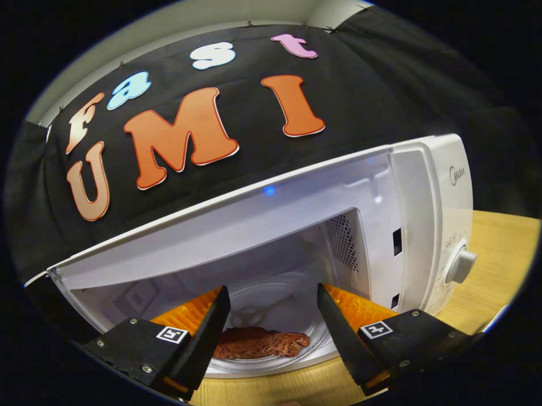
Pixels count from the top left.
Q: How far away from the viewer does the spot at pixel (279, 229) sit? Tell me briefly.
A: The z-distance from the camera to the spot at pixel (279, 229) is 9.5 cm.
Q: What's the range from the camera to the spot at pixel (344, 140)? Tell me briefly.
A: The distance between the lens and the spot at pixel (344, 140) is 57.4 cm.
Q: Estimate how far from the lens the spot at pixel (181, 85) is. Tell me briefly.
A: In this image, the depth of the spot at pixel (181, 85) is roughly 47.8 cm.
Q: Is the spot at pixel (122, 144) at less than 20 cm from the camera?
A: no
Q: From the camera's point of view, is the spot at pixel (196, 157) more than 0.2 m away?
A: yes
